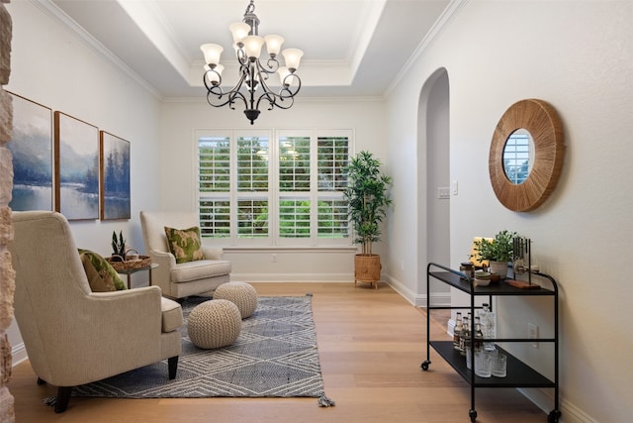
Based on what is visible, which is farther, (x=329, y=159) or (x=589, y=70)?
(x=329, y=159)

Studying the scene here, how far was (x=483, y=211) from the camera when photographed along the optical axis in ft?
8.98

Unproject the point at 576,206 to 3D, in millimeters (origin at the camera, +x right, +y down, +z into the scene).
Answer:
(1255, -24, 1819)

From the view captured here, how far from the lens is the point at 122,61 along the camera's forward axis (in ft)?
14.1

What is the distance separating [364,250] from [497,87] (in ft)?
10.1

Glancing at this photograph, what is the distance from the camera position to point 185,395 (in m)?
2.21

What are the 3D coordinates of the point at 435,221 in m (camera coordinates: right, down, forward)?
(1.38, 0.11, 4.36)

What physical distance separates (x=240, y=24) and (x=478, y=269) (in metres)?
2.57

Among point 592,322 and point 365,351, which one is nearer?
point 592,322

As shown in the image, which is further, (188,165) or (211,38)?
(188,165)

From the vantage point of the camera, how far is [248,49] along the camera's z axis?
9.81 feet

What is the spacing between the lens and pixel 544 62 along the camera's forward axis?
2037 millimetres

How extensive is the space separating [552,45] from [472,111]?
933 mm

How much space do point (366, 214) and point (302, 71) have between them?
2.14 m

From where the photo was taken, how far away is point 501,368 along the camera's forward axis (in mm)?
2053

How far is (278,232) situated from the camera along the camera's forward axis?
5.73m

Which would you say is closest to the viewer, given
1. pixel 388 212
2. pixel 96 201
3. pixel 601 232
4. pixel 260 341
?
pixel 601 232

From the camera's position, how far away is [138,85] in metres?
4.88

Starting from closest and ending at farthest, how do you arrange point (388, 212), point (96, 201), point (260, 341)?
1. point (260, 341)
2. point (96, 201)
3. point (388, 212)

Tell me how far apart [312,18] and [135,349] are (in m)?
3.45

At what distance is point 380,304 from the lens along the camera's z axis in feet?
14.2

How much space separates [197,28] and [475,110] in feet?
10.0

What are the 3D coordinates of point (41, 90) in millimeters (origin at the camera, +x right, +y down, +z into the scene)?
(-2201, -964, 3006)
